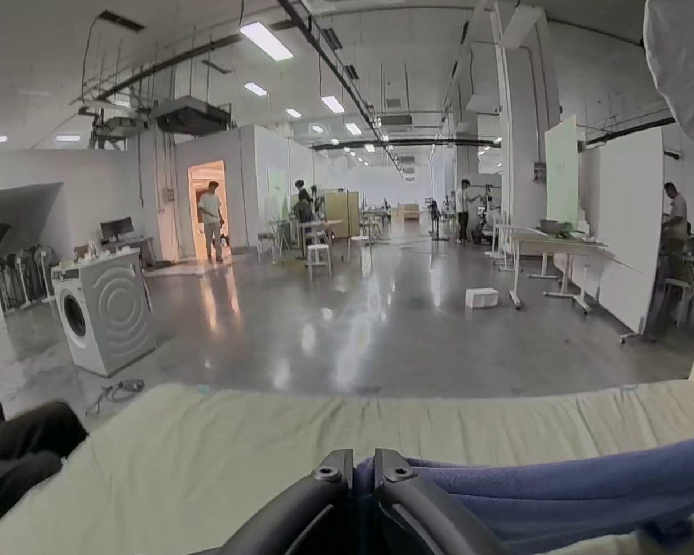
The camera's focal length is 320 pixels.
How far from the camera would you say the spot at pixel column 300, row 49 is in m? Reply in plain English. Around 5.31 m.
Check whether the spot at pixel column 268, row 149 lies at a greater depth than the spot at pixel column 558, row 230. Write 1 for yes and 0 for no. 1
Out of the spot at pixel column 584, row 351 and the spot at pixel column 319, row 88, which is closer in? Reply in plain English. I'd say the spot at pixel column 584, row 351.
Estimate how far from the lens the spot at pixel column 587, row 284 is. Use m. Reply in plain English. It's about 2.99 m away.
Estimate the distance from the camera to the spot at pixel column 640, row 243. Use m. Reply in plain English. About 1.94 m.
